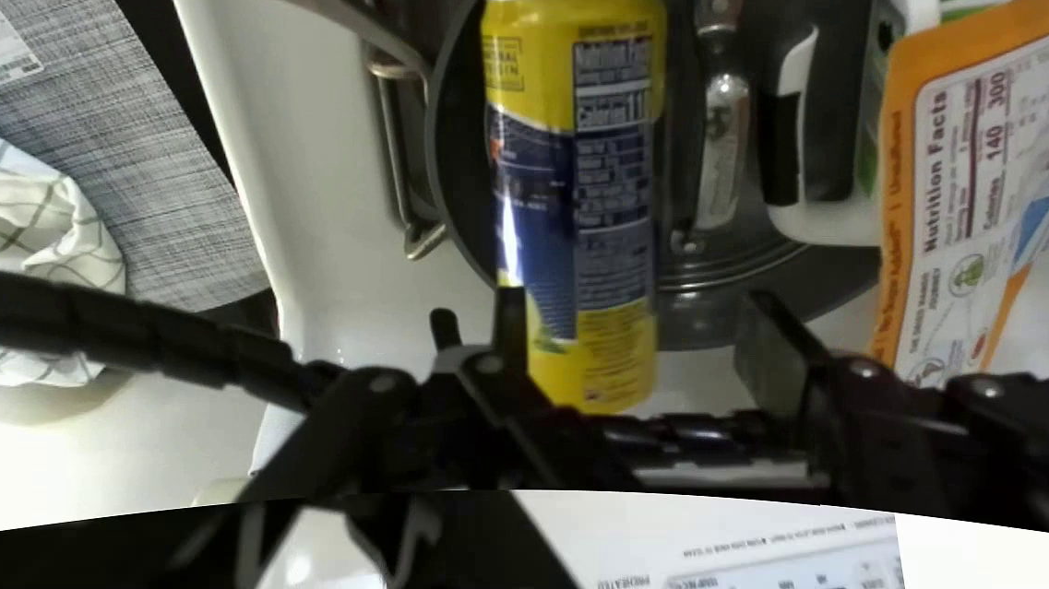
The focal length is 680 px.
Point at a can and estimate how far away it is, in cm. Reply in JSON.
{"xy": [572, 37], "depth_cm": 17.9}
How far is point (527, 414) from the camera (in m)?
0.10
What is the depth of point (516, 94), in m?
0.19
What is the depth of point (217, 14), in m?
0.28
